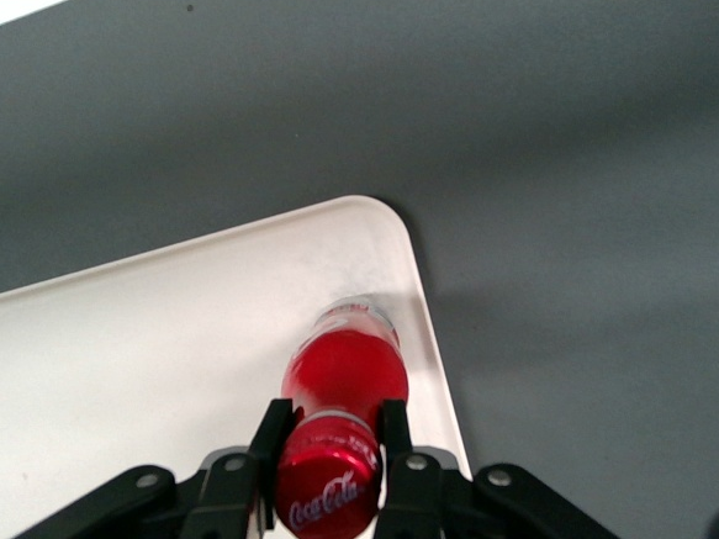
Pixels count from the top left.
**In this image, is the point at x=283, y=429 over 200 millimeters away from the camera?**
no

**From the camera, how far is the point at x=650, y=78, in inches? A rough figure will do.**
Approximately 11 inches.

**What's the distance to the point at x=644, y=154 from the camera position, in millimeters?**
Estimated at 281 millimeters.

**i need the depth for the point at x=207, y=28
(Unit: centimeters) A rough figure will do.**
It's roughly 30 centimeters from the lens.

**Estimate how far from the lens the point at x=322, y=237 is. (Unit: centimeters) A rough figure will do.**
Depth: 30 centimeters.

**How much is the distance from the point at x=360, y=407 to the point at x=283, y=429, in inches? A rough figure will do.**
That's roughly 1 inch.

